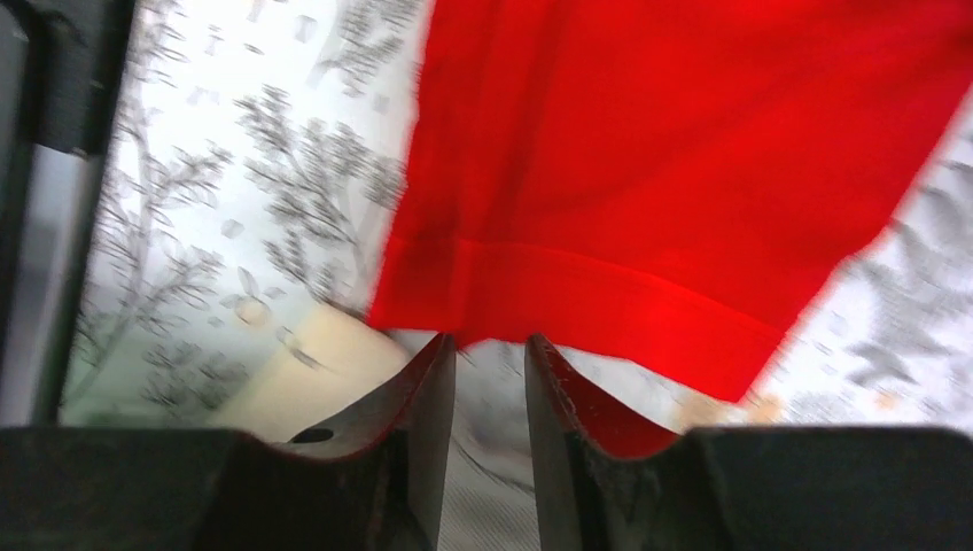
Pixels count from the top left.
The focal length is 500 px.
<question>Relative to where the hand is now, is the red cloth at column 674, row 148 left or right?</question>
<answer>For the red cloth at column 674, row 148, it's right.</answer>
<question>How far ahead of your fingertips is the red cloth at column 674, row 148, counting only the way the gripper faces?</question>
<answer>60 millimeters ahead.</answer>
